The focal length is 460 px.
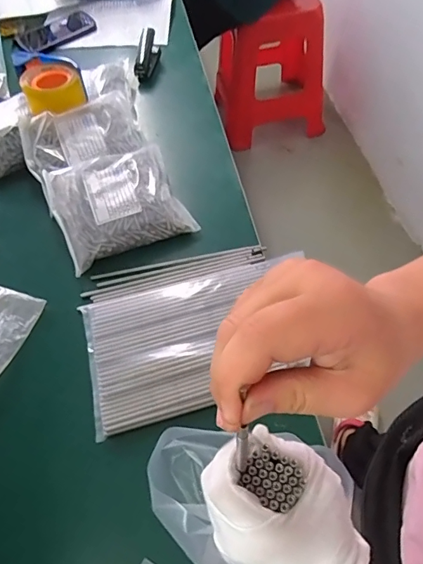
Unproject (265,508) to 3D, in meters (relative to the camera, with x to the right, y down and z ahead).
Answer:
(0.032, 0.133, 0.266)

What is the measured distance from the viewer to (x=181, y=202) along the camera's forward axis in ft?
2.386

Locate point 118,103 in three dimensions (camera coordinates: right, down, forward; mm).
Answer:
(-158, -306, 797)

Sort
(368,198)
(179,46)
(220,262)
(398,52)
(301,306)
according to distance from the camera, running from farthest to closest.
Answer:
(368,198) > (398,52) > (179,46) > (220,262) > (301,306)

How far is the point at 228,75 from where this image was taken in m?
1.609

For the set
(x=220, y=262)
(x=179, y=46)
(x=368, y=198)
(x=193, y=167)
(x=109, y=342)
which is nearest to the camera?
(x=109, y=342)

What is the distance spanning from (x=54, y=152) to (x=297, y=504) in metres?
0.654

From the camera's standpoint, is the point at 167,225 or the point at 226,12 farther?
the point at 226,12

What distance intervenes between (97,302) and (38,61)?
447mm

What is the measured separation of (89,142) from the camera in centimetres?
74.8

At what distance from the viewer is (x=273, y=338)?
17.6 centimetres

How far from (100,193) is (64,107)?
0.689 feet

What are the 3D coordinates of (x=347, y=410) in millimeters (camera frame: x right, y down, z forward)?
(58, 55, 195)

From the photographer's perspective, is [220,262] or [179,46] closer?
[220,262]

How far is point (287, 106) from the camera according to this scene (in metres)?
1.650

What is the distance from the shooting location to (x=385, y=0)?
4.379 feet

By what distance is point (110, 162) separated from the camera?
2.399 feet

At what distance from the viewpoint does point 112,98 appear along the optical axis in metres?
0.797

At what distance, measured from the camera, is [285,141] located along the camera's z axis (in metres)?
1.771

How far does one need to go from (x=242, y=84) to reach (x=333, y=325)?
160.8cm

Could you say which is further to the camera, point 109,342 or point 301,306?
point 109,342

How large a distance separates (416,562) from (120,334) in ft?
1.320

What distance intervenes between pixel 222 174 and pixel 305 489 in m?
0.570
